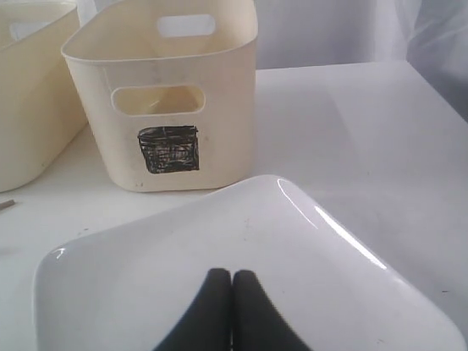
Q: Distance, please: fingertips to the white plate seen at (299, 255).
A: The gap is 23.1 cm.
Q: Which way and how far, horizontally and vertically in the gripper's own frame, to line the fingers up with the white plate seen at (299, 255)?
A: You'd move 6.0 cm to the right and 10.1 cm down.
